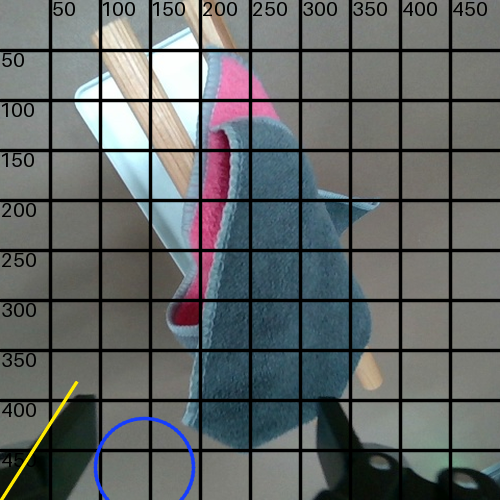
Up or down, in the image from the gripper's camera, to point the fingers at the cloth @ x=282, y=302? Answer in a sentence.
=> To point straight at the cloth @ x=282, y=302, the robot's hand shifts in its camera picture up.
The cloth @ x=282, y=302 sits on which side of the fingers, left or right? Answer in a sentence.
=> To line up with the cloth @ x=282, y=302, the gripper must shift right.
